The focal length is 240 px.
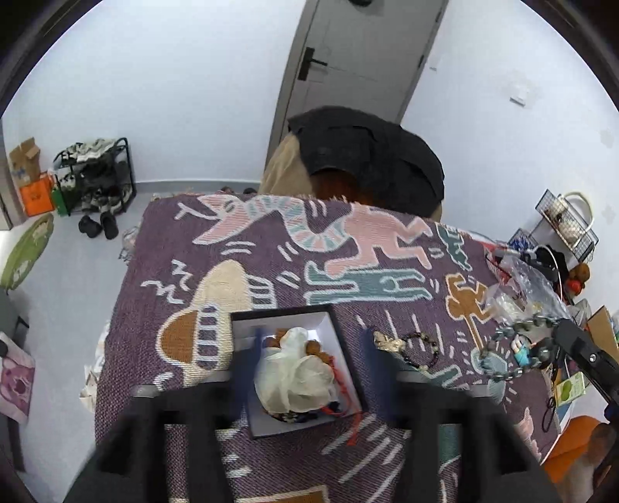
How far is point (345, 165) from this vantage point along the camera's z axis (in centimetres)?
52.0

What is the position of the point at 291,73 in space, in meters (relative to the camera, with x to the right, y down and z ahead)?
(-0.117, -1.168, 1.064)

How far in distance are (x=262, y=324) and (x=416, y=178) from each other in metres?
0.571

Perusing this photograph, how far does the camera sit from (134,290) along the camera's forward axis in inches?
9.39

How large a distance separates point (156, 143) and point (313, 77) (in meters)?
1.098

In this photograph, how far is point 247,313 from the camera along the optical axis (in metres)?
0.213

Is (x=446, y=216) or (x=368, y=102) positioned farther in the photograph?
(x=368, y=102)

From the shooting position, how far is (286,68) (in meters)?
1.032

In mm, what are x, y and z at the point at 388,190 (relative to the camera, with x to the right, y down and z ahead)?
(207, -211, 593)

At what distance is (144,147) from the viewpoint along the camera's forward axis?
116.6 cm

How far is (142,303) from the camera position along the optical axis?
0.234 metres

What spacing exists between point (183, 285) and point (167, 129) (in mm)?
1477

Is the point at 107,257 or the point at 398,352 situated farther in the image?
the point at 107,257

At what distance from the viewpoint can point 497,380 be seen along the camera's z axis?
28.2 cm

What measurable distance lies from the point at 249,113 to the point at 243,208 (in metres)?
1.258

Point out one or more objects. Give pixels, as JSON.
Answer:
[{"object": "small figurine", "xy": [524, 349]}]

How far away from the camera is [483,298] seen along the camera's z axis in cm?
39.4

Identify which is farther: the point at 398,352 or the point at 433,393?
the point at 398,352
